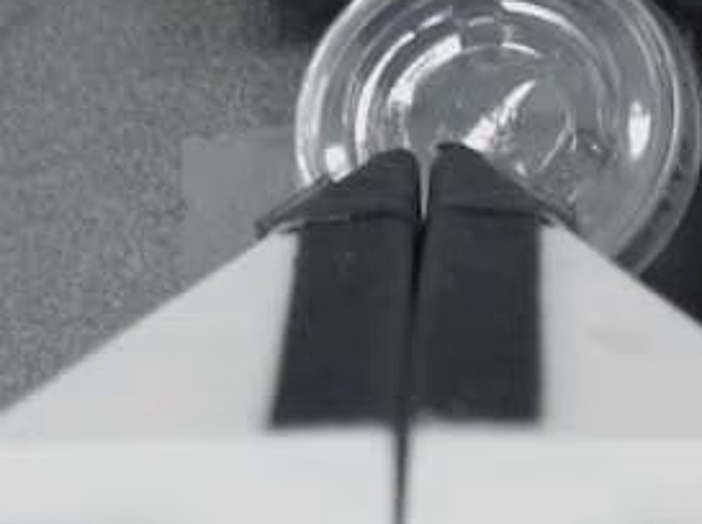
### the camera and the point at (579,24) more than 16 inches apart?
no

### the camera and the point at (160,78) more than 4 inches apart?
yes

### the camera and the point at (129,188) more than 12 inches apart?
no

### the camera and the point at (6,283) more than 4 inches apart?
yes

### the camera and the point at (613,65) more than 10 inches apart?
no

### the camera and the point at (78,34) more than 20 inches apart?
no

